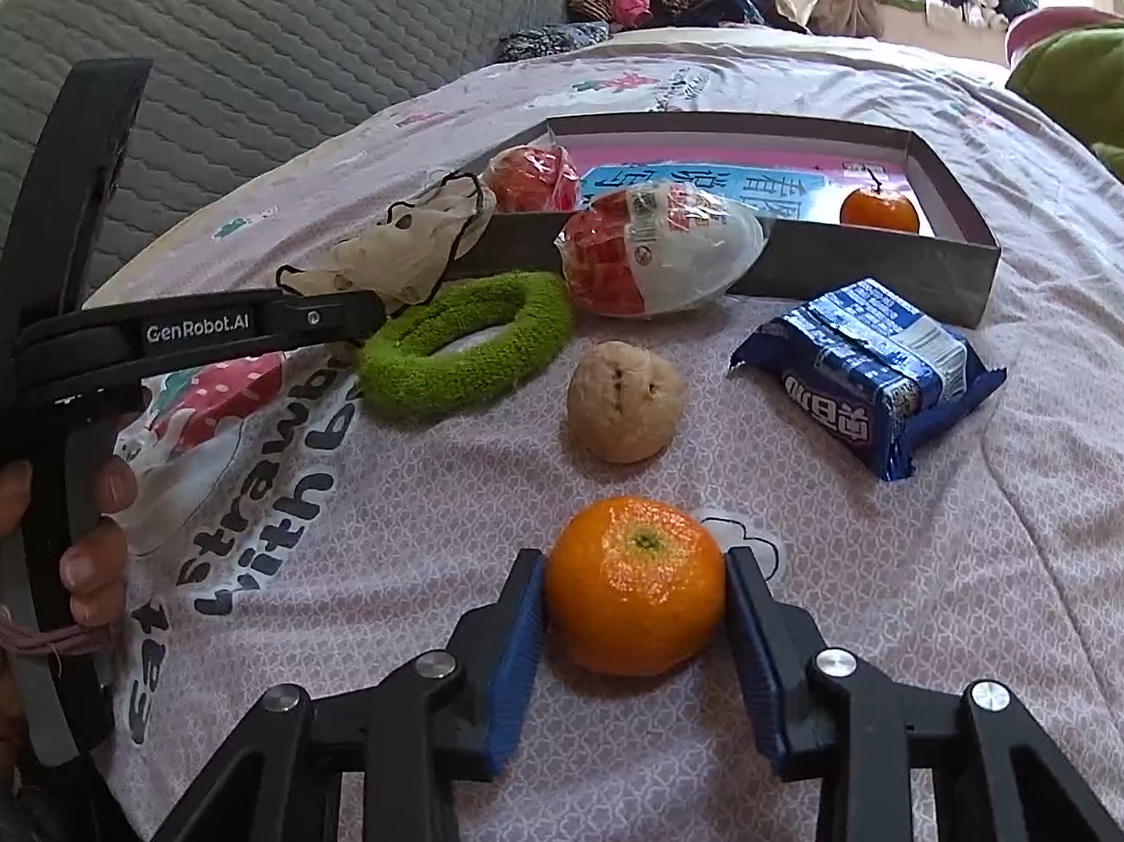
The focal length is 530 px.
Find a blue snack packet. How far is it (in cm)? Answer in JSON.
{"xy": [880, 373], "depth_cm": 13.4}
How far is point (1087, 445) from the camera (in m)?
0.13
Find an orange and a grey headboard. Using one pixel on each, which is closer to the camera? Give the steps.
Orange: at (635, 576), depth ≈ 10.0 cm
Grey headboard: at (338, 42), depth ≈ 67.9 cm
Depths: 10.0 < 67.9
Answer: orange
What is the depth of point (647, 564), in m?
0.10
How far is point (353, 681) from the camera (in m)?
0.11
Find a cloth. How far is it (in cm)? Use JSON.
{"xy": [1053, 548], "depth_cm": 11.2}
